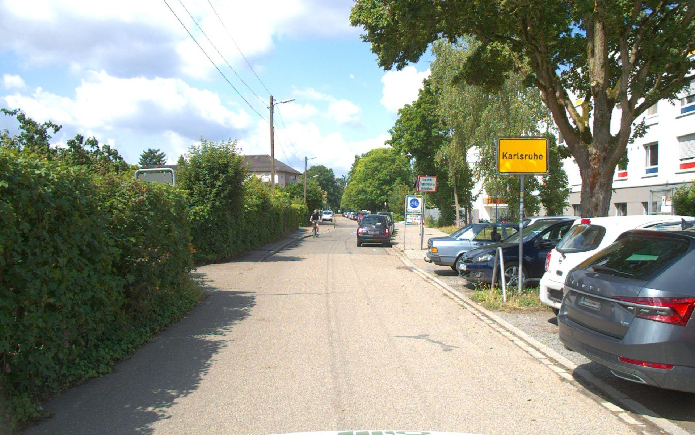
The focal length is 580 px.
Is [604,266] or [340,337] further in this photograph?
[340,337]

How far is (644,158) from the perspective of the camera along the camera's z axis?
34545mm

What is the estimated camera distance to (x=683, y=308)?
4.26 metres

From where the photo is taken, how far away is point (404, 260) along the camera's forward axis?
2024 centimetres

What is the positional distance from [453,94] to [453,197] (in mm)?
25037

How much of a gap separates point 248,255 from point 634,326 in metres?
17.0

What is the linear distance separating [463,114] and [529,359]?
19865 mm

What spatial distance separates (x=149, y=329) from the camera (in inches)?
279

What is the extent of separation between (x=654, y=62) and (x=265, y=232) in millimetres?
21210

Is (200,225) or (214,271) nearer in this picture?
(214,271)

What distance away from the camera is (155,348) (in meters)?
6.59

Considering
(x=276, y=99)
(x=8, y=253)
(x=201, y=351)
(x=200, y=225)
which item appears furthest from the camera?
(x=276, y=99)

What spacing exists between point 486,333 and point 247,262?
1149 cm

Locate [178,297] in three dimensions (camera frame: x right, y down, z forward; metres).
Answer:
(-2.72, 1.23, 9.09)

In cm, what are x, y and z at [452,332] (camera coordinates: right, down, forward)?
(134, 152, 789)

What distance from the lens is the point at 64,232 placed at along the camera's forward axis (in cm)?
498

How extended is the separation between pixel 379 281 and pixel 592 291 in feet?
30.1

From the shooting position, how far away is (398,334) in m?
7.66

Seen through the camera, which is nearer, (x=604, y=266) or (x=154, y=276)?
(x=604, y=266)

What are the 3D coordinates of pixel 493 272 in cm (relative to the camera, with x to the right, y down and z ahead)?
(292, 116, 1215)

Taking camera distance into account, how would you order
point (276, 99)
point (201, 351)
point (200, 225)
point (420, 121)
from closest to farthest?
point (201, 351)
point (200, 225)
point (276, 99)
point (420, 121)

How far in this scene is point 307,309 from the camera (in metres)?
9.59

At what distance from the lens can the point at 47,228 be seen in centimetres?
464
